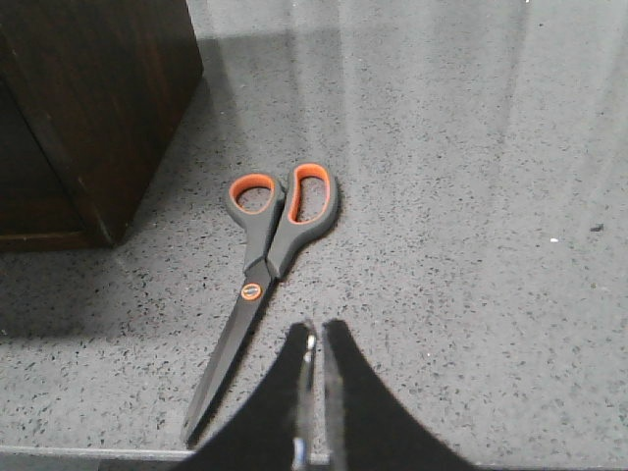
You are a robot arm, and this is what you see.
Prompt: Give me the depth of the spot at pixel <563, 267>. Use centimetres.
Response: about 26.4cm

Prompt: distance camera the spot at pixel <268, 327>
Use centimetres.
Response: about 25.3cm

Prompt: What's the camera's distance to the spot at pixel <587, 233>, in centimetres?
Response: about 28.1cm

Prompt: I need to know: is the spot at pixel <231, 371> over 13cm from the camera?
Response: yep

